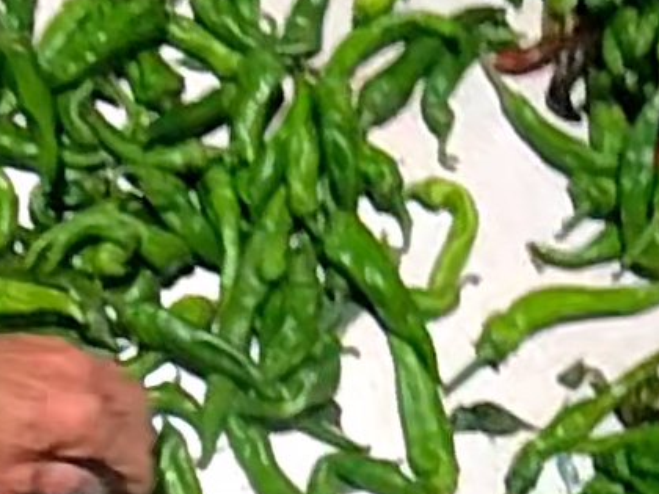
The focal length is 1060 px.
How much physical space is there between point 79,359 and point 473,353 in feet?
0.816

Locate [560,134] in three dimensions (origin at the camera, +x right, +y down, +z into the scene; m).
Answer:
(0.139, -0.068, 0.658)

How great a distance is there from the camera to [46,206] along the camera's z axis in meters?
0.613

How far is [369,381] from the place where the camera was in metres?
0.614

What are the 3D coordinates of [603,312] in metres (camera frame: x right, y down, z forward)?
(0.162, 0.040, 0.646)

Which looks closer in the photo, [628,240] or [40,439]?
[40,439]

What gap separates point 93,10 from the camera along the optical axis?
63.8cm

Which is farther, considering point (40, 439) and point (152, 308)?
point (152, 308)

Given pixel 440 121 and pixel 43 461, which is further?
pixel 440 121

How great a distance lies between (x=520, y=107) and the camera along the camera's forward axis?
673 mm

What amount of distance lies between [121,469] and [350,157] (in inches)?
9.10

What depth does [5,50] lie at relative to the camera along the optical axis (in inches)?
24.18

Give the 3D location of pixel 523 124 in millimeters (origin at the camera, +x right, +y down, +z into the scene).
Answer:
(119, -75, 670)

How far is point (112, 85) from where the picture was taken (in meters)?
0.630

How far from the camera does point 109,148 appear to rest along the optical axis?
2.003 feet

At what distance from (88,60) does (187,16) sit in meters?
0.080

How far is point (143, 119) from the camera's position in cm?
63.1

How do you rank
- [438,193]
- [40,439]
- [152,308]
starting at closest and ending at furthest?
[40,439] < [152,308] < [438,193]

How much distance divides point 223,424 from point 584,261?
239 mm

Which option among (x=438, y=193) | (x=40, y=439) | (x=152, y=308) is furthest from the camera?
(x=438, y=193)

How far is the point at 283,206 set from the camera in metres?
0.618

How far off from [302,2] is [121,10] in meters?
0.114

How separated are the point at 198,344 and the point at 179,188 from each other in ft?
0.295
